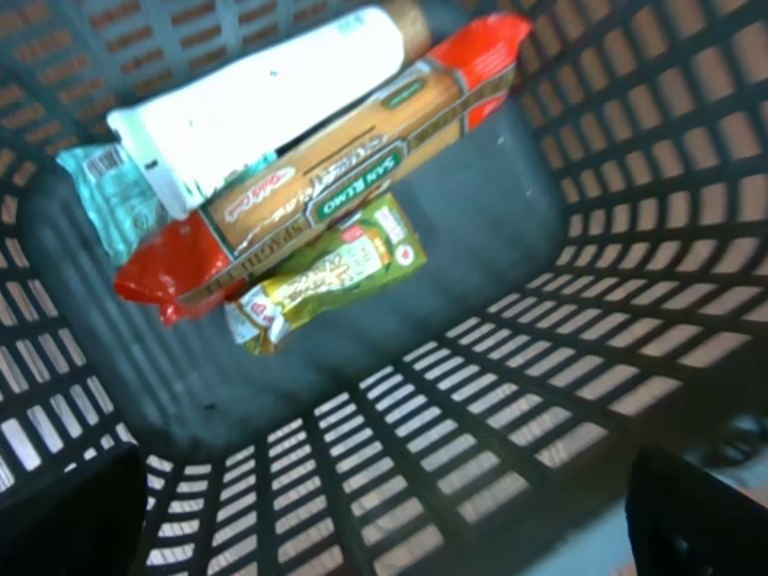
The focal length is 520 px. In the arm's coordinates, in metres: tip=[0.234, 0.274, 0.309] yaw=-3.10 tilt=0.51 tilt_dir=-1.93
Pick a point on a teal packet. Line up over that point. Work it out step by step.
Teal packet: pixel (125, 210)
Spot straight below the gripper: (290, 341)
Error right in the picture ≈ -0.105 m
Error up in the picture ≈ 0.083 m
Picture right, in the arm's axes = (cos(yaw), sin(yaw)) = (cos(-3.10), sin(-3.10)) = (-0.999, -0.042)
Picture up, in the arm's axes = (-sin(yaw), cos(yaw)) = (0.042, -0.999)
Move = error right × picture right + error up × picture up = -0.105 × (-0.999, -0.042) + 0.083 × (0.042, -0.999) = (0.108, -0.079) m
Goal = tip + move = (0.234, 0.274) + (0.108, -0.079) = (0.342, 0.195) m
Distance to move = √(0.108² + (-0.079)²) = 0.134 m
Already lined up (within 0.02 m)? 0.134 ≥ 0.02, so no
